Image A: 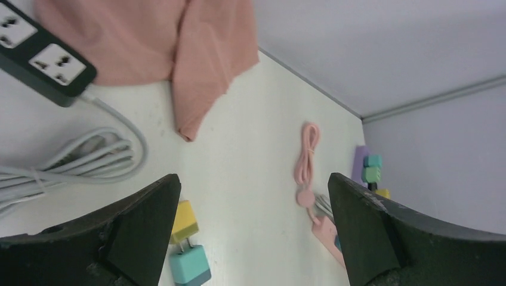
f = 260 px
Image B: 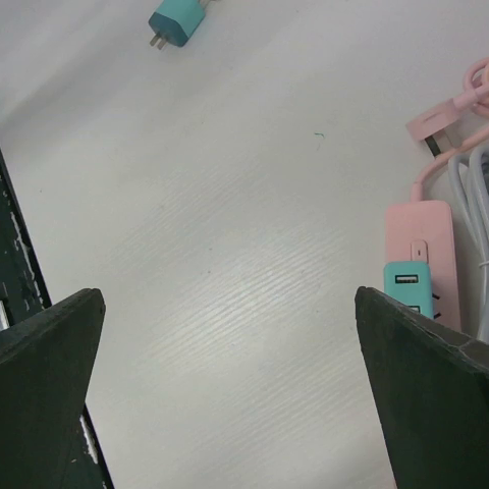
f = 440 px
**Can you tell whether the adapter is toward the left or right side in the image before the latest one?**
left

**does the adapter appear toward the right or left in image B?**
right

